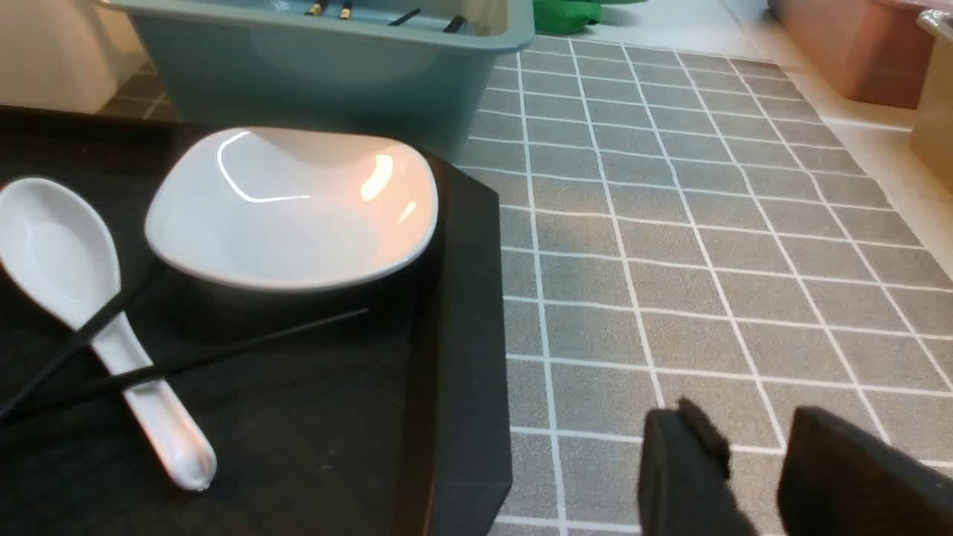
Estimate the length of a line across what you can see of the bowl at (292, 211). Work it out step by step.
Actual size ~ 13.0 cm
Opposite edges: (152, 199), (436, 223)
Size in the image = sqrt((436 - 152)**2 + (223 - 199)**2) = 285 px
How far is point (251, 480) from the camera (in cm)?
24.6
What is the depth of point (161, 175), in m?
0.38
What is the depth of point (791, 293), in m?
0.38
